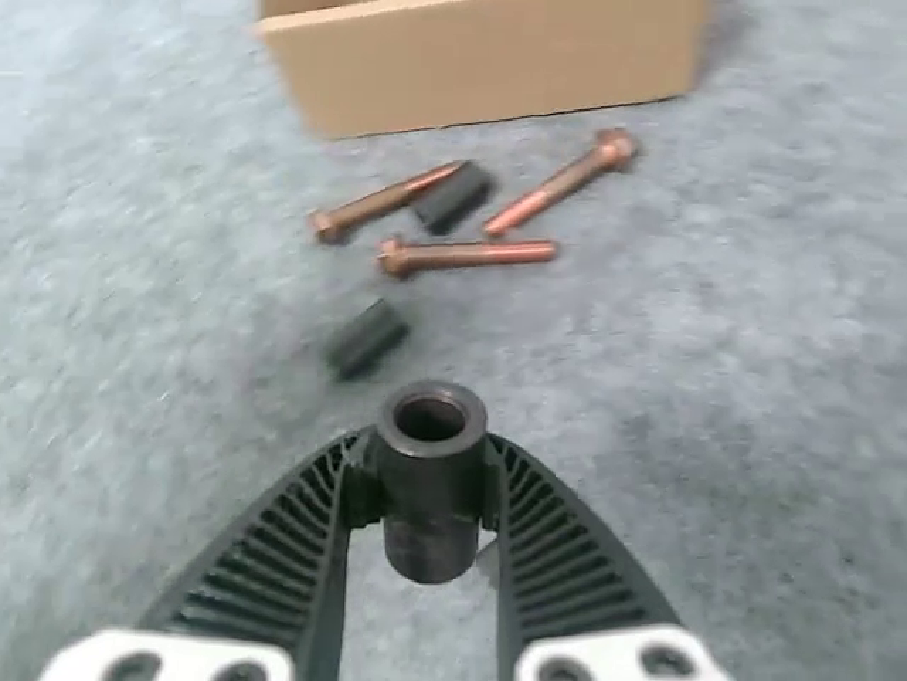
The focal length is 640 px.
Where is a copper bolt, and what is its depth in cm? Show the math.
Pixel: (615, 148)
Opposite edges: (513, 228), (629, 135)
Apparent span = sqrt((629 - 513)**2 + (228 - 135)**2) = 149 px
Real span ~ 6.4 cm
Depth = focal length * real span / apparent span = 640 * 6.4 / 149 = 27.5 cm
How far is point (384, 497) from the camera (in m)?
0.12
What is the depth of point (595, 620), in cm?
8.3
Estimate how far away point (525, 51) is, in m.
0.27
